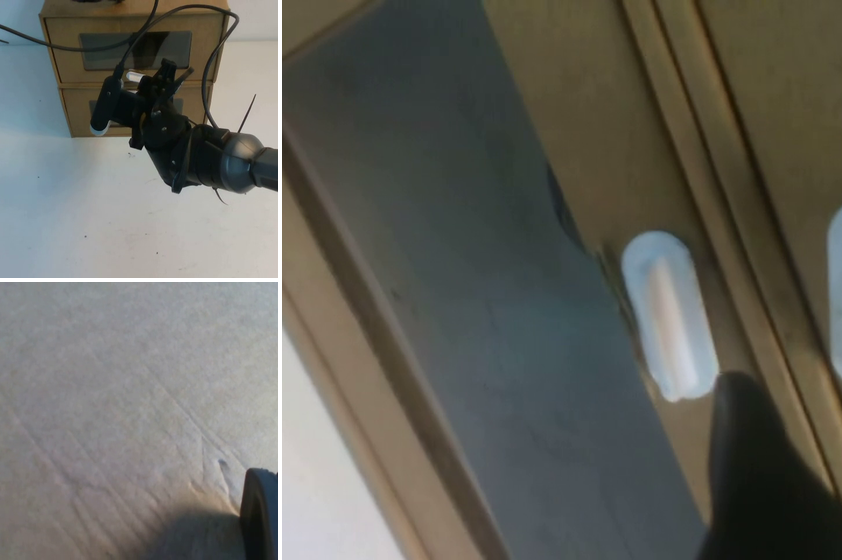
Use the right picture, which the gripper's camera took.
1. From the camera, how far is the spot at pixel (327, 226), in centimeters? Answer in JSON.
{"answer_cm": 20.5}
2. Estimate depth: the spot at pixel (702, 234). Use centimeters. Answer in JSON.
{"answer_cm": 15.2}
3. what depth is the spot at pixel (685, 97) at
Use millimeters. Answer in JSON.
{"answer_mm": 141}
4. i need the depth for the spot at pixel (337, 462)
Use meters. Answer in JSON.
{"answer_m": 0.223}
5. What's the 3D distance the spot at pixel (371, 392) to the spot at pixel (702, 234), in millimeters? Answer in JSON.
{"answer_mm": 120}
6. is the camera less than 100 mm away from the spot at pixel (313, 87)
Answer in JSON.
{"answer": false}
